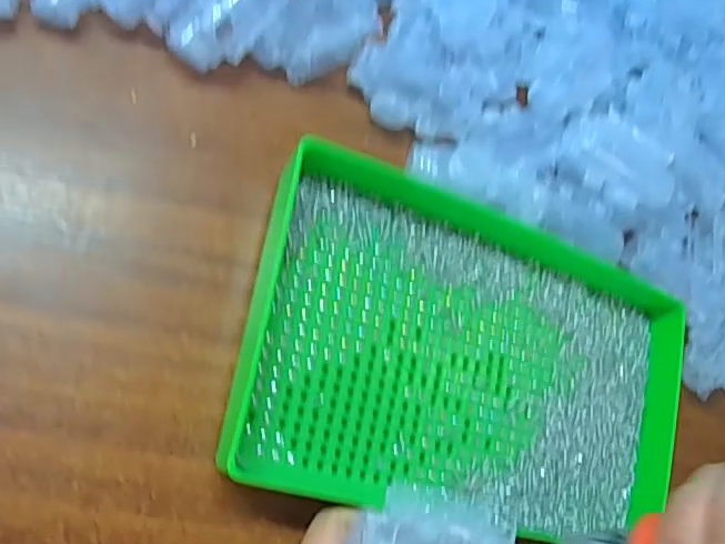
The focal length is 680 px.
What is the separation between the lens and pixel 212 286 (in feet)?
0.99

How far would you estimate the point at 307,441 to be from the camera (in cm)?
29.2

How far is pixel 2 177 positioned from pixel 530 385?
276 millimetres

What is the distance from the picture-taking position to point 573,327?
364 mm

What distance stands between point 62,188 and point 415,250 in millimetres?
169

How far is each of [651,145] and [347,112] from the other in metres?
0.17

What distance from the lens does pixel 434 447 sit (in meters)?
0.31

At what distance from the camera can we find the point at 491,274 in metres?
0.35

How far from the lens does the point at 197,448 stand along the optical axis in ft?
0.92

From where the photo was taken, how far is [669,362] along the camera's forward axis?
14.52 inches

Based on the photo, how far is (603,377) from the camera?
365mm

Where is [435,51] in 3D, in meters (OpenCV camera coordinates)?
(0.043, -0.121, 0.358)

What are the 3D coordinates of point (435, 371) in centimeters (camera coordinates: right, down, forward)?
(3.5, 4.7, 32.4)

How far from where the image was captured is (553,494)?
334 millimetres

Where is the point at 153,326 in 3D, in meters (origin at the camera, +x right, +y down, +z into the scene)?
(-0.091, 0.023, 0.286)
